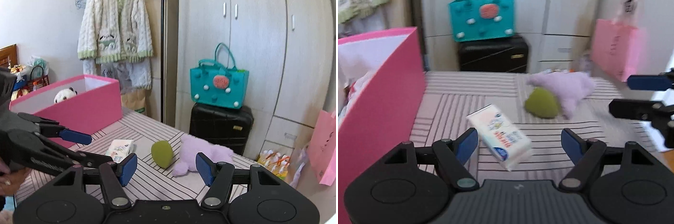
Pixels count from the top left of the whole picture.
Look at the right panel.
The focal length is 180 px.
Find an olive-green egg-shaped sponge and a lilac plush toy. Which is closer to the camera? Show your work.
Olive-green egg-shaped sponge: at (542, 103), depth: about 25.3 cm
Lilac plush toy: at (566, 88), depth: about 28.1 cm
Compare the depths: 25.3 < 28.1
Closer to the camera: olive-green egg-shaped sponge
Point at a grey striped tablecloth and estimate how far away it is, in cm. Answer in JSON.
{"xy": [449, 109], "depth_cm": 25.7}
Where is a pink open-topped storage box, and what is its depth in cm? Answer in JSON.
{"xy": [382, 95], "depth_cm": 13.7}
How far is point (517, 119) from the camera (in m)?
0.256
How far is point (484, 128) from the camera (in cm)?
20.9
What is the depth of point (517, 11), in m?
0.934
